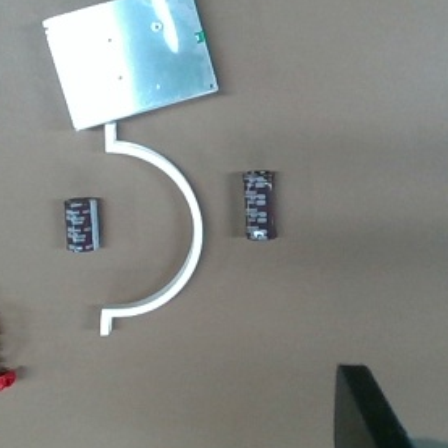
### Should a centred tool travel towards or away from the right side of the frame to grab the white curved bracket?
away from

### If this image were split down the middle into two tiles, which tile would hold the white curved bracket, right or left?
left

